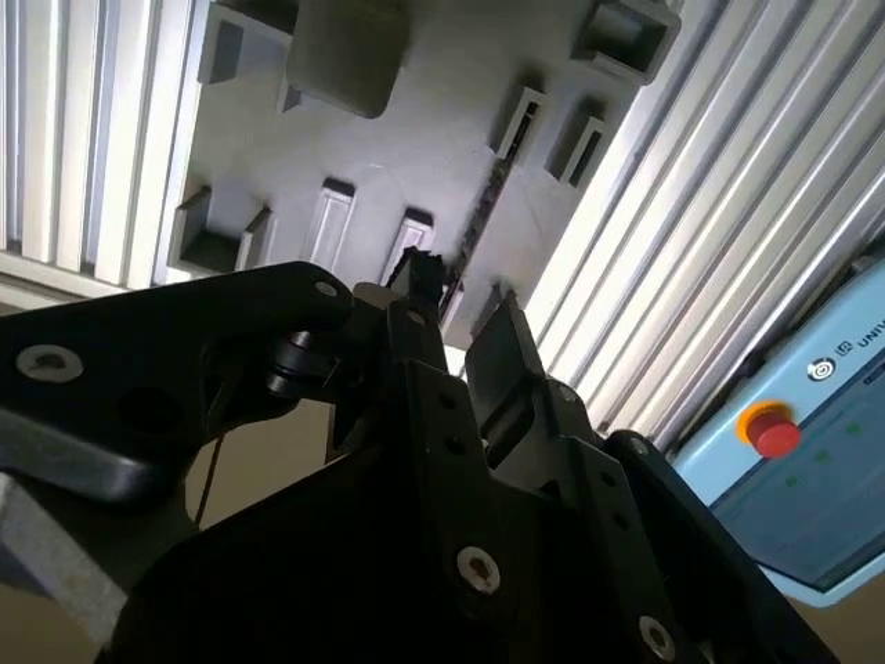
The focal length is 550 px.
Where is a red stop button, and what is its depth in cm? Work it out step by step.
Pixel: (772, 432)
Edges: (758, 415), (788, 453)
Apparent size = √((788 − 758)² + (453 − 415)²) = 48 px
Actual size ≈ 3.0 cm
Distance from the camera = focal length × actual size ÷ apparent size = 550 × 3.0 ÷ 48 = 34.4 cm
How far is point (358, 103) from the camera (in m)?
0.153
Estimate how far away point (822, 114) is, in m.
0.296
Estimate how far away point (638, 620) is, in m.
0.065
